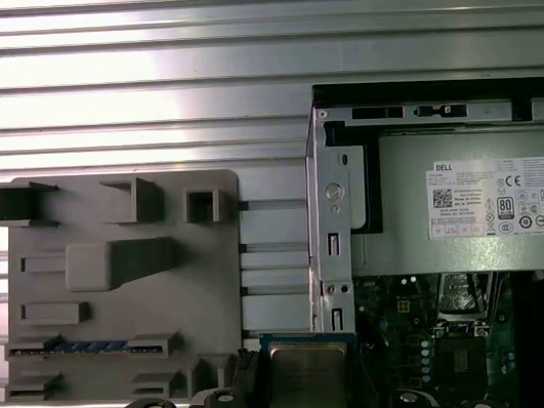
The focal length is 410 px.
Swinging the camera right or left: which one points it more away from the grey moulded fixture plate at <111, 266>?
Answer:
right
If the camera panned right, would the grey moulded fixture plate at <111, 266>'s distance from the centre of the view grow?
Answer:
yes
